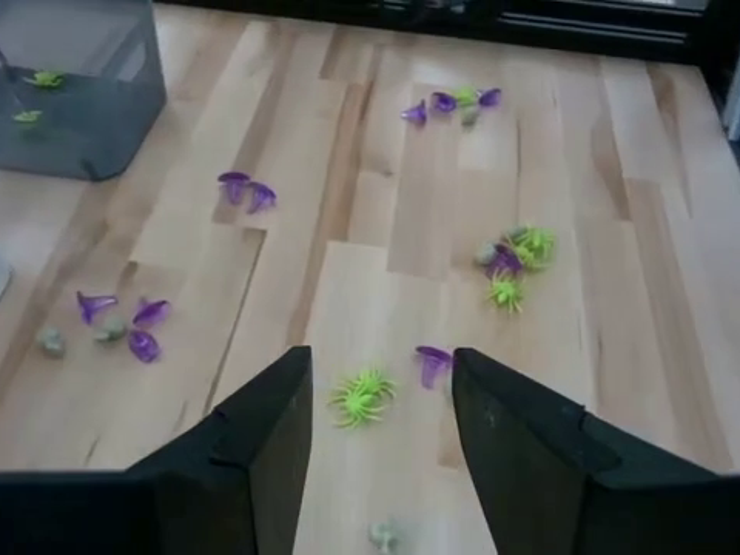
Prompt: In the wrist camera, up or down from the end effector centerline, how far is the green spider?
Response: Down by 10.3 cm.

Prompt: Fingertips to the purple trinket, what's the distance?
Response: 20.2 cm.

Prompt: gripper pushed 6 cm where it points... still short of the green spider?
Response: Yes.

